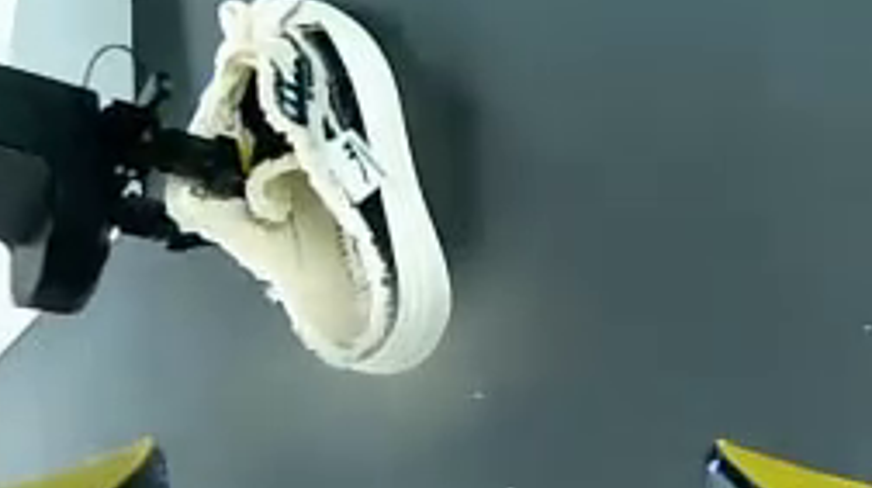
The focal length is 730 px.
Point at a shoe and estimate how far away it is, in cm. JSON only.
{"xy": [337, 216], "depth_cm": 36.1}
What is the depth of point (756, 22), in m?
0.319
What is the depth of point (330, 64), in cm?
38.6
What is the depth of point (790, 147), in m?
0.295
